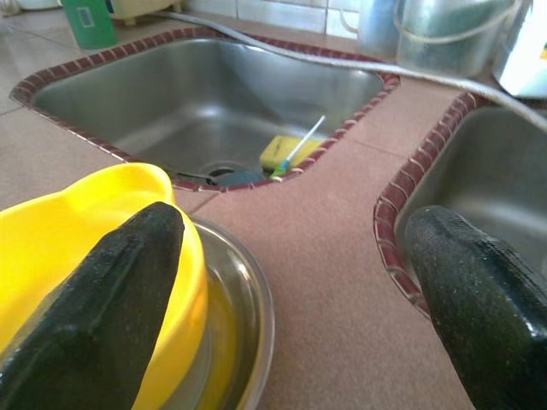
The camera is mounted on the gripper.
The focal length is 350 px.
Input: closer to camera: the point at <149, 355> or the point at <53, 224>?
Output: point at <149, 355>
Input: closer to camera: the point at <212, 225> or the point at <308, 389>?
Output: point at <308, 389>
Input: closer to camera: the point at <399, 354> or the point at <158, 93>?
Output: point at <399, 354>
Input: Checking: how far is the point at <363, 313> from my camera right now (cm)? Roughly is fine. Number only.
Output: 18
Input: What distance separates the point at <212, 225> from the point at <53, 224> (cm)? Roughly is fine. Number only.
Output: 9
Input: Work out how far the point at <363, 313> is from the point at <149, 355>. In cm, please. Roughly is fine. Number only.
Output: 13
